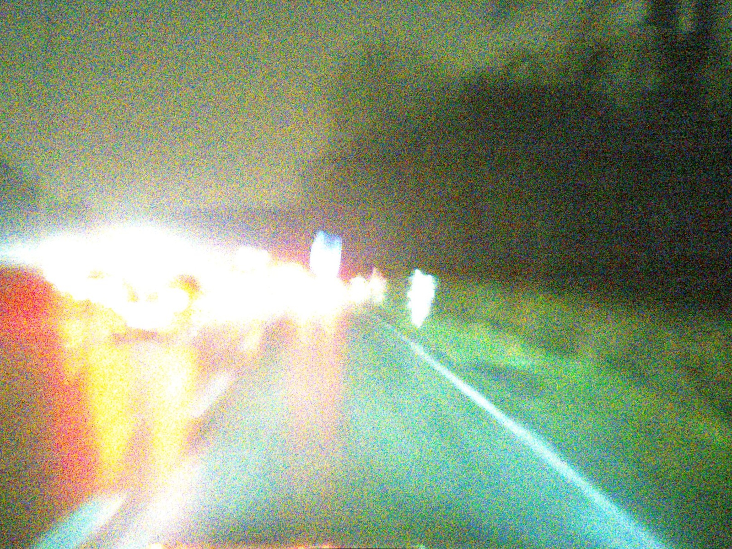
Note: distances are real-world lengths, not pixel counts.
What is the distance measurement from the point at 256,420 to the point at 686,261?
6.84 meters

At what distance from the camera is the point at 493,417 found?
26.8 feet

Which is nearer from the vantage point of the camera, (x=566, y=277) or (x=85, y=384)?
(x=85, y=384)

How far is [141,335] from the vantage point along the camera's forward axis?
14.0m

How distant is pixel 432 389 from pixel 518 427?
97.0 inches

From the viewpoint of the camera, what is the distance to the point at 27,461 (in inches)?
231

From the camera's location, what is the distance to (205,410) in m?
8.31

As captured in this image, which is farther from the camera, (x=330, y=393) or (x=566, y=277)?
(x=566, y=277)

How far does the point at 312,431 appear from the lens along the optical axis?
727 cm

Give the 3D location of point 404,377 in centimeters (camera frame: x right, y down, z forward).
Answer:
(59, 149, 1121)

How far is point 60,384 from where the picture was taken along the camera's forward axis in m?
9.66

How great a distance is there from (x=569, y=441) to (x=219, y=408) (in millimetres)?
3710

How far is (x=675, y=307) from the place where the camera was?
35.5ft

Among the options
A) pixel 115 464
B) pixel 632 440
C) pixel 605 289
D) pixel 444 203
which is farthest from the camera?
pixel 444 203

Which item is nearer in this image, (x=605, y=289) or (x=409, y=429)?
(x=409, y=429)

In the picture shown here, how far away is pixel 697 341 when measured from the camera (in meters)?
9.99

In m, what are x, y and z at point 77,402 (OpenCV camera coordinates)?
(-3.34, 1.42, 8.54)

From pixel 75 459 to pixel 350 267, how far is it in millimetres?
64363

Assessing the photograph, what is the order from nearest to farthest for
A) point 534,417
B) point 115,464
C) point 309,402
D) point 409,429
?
point 115,464, point 409,429, point 534,417, point 309,402

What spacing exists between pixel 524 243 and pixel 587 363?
37.6 feet

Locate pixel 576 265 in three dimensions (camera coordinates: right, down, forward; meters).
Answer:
(5.14, -0.22, 18.12)

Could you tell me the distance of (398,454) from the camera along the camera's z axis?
660 centimetres

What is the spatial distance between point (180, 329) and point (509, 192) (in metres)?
15.7
